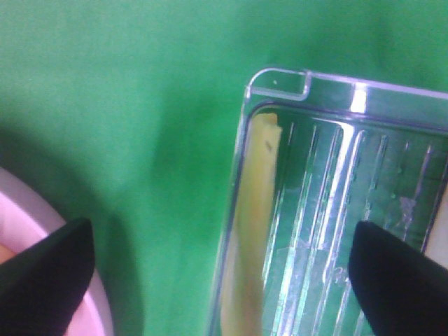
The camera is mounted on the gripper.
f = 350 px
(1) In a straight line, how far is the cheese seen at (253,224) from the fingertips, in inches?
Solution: 0.9 in
